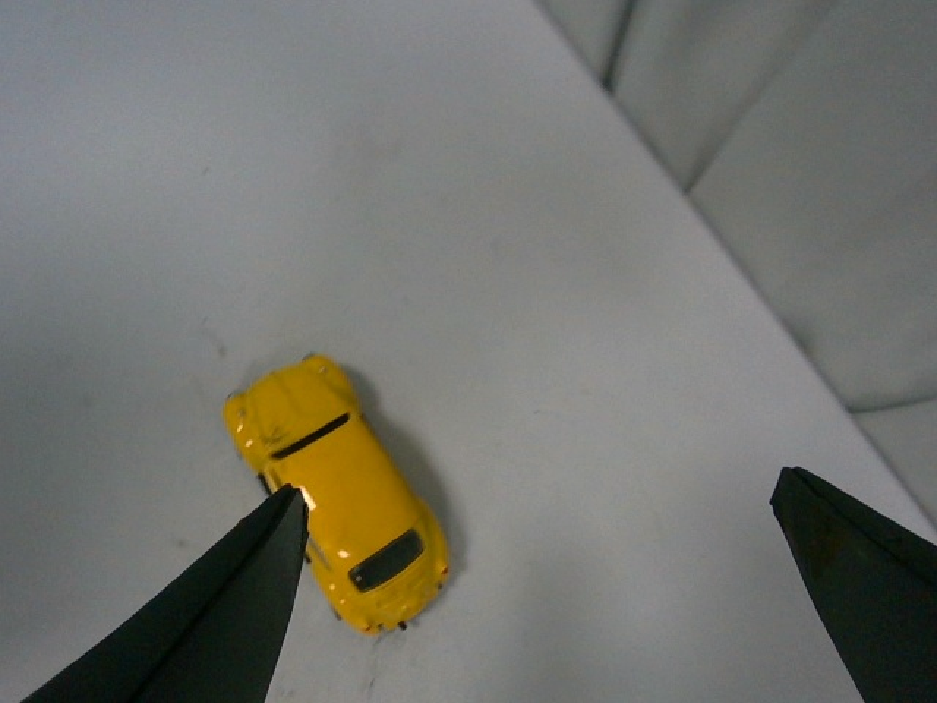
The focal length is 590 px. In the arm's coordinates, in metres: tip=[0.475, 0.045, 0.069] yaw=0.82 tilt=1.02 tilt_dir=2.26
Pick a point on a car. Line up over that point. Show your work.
Car: at (300, 431)
Where the gripper would land: (409, 580)
Gap right in the image ~ -0.046 m
Gap up in the image ~ 0.053 m
Image right, in the arm's axes = (cos(yaw), sin(yaw)) = (cos(0.82), sin(0.82)) = (0.682, 0.731)
Image up, in the arm's axes = (-sin(yaw), cos(yaw)) = (-0.731, 0.682)
Move = gap right * image right + gap up * image up = -0.046 * (0.682, 0.731) + 0.053 * (-0.731, 0.682) = (-0.070, 0.003) m
Target = tip + move = (0.475, 0.045) + (-0.070, 0.003) = (0.405, 0.048) m
Distance to move = sqrt((-0.070)**2 + 0.003**2) = 0.070 m
Lined up to begin with (within 0.02 m)? 0.070 >= 0.02, so no
